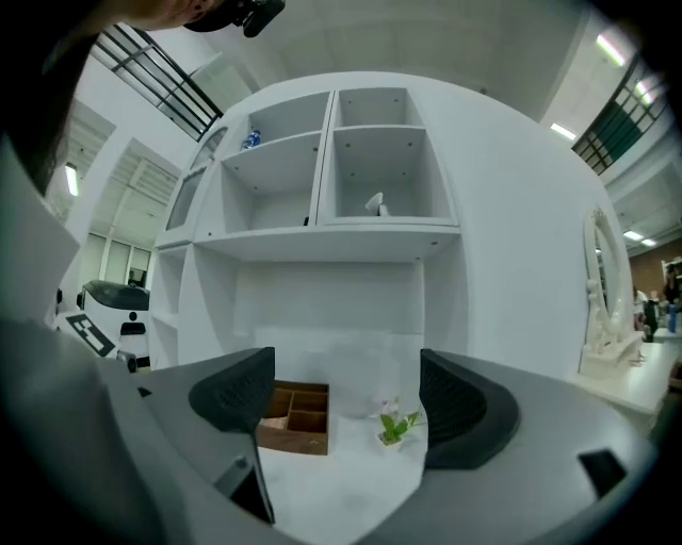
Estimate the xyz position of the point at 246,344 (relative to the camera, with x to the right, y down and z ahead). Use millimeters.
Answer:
(-374, 286, 548)

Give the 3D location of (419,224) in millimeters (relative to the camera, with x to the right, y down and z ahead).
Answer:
(146, -90, 280)

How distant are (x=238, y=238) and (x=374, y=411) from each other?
0.638 m

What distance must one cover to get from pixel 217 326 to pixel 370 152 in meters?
0.771

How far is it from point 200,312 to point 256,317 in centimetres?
20.2

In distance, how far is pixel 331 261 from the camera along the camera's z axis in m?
0.544

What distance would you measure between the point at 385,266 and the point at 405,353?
0.287 meters

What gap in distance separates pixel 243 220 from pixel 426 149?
693 mm

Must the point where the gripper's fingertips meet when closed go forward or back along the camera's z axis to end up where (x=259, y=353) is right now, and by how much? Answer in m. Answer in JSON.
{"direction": "back", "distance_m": 0.031}

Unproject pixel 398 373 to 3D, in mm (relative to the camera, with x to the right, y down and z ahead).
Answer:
(173, 314, 436)

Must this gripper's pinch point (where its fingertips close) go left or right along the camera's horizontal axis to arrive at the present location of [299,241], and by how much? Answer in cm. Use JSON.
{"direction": "left", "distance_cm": 9.1}

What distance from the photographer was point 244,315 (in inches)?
22.57

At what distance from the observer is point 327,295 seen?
1.748 feet

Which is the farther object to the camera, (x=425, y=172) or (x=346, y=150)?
(x=346, y=150)

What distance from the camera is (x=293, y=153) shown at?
1.456ft

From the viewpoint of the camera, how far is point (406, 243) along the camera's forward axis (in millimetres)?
341

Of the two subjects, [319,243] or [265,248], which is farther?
[265,248]

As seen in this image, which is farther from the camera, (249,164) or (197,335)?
(249,164)

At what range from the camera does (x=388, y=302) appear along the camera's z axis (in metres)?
0.497

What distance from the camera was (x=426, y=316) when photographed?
0.438 metres

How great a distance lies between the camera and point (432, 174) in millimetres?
339

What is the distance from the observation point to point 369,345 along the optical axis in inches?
18.75

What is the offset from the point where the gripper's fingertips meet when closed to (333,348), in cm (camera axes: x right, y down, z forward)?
(-2.2, 19.6, 38.4)

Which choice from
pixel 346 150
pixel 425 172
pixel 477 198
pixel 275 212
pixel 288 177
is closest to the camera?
pixel 477 198

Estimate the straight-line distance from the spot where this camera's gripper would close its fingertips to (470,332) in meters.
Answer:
0.266

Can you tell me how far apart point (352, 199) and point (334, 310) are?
41.0cm

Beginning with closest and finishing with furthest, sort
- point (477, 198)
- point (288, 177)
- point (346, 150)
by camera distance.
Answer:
point (477, 198)
point (346, 150)
point (288, 177)
